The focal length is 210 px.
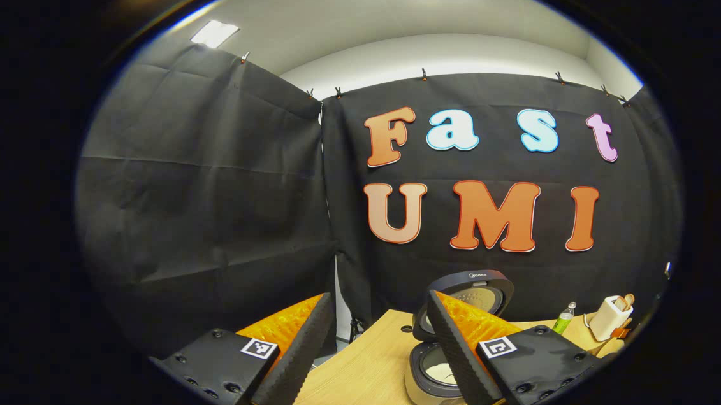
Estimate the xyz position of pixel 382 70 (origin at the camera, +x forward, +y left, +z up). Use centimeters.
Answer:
(97.9, -10.9, 90.5)

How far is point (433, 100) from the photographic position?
2.689 feet

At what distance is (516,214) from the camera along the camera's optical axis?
2.035 feet

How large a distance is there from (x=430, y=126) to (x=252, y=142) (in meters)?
0.784

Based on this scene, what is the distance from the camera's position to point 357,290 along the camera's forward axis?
43.78 inches

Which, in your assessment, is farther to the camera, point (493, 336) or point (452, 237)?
point (452, 237)

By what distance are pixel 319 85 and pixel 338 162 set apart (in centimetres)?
69.4

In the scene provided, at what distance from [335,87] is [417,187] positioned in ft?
3.020

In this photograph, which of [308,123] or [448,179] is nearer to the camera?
[448,179]

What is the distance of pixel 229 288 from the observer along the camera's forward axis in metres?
0.561

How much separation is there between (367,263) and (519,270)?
801 mm

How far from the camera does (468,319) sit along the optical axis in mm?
90

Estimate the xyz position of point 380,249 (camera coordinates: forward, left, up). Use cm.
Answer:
(100.3, -10.1, -27.4)

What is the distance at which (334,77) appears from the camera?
3.695 ft

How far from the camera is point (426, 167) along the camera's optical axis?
837mm

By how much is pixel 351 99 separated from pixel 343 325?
1623 mm

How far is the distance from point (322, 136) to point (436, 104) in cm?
68.0

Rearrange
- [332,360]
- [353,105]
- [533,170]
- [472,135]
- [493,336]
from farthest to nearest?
[353,105], [472,135], [533,170], [332,360], [493,336]

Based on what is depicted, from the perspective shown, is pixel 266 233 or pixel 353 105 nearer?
pixel 266 233

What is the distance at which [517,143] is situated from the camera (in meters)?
0.619

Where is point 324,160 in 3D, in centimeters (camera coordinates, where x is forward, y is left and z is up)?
(114.9, 21.3, 27.9)

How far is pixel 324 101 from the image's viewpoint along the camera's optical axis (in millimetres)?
1170

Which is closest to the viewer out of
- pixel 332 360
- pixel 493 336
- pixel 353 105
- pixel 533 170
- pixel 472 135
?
pixel 493 336
